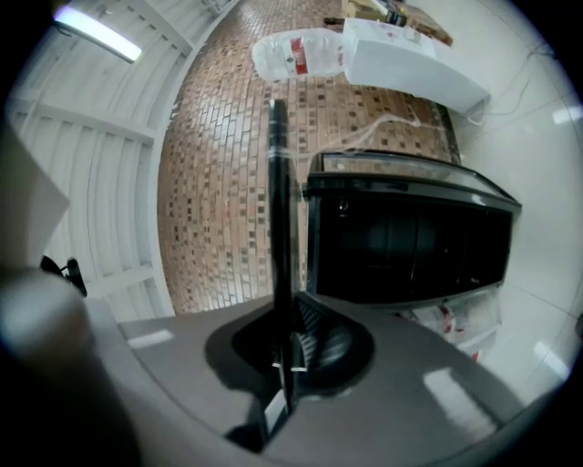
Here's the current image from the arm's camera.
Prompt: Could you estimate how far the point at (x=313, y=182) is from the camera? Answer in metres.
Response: Approx. 0.324 metres.

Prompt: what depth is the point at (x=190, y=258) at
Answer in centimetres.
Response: Approx. 89.2 centimetres.

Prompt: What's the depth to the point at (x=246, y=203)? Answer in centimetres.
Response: Approx. 75.7 centimetres.

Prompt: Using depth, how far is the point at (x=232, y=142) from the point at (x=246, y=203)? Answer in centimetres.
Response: Approx. 39.5 centimetres.

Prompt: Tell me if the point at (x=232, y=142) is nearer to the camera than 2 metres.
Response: Yes.

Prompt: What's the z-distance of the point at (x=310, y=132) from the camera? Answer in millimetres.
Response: Approx. 642 millimetres.

